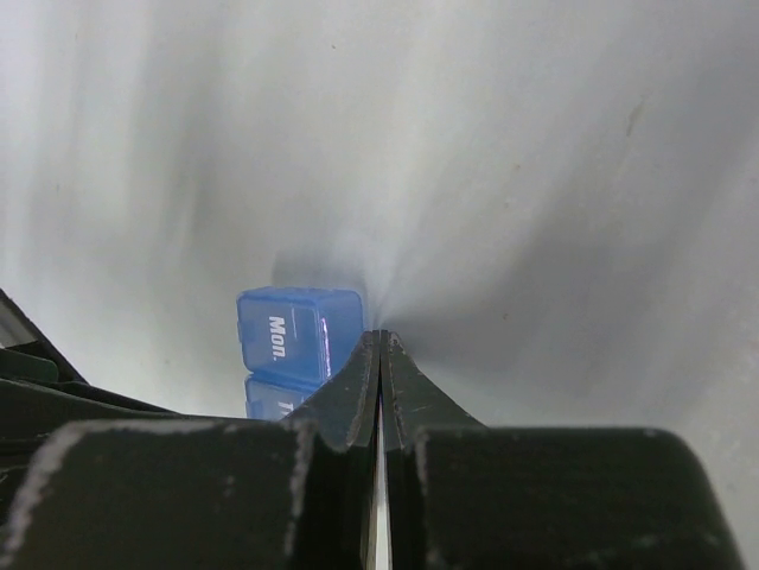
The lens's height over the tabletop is 13 cm.
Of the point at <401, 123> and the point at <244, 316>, the point at <401, 123> is lower.
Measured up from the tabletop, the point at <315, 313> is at 2 cm.
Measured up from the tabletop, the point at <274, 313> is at 2 cm.
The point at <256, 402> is 2 cm above the tabletop.
